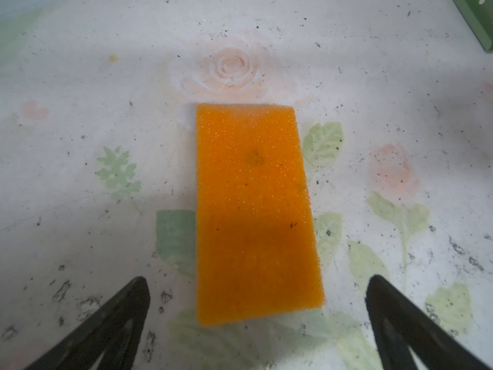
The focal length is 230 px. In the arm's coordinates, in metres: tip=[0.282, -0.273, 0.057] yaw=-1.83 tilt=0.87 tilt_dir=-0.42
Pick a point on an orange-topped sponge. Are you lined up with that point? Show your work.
Orange-topped sponge: pixel (257, 258)
Where the gripper would land if it went straight down: (248, 287)
Error right in the image ≈ 0.005 m
Error up in the image ≈ 0.013 m
Image right, in the arm's axes = (cos(yaw), sin(yaw)) = (cos(-1.83), sin(-1.83)) = (-0.256, -0.967)
Image up, in the arm's axes = (-sin(yaw), cos(yaw)) = (0.967, -0.256)
Move = error right * image right + error up * image up = 0.005 * (-0.256, -0.967) + 0.013 * (0.967, -0.256) = (0.011, -0.008) m
New position = tip + move = (0.282, -0.273) + (0.011, -0.008) = (0.293, -0.281) m
Distance to move = sqrt(0.011^2 + (-0.008)^2) = 0.014 m
Lined up (within 0.02 m)? 0.014 < 0.02, so yes
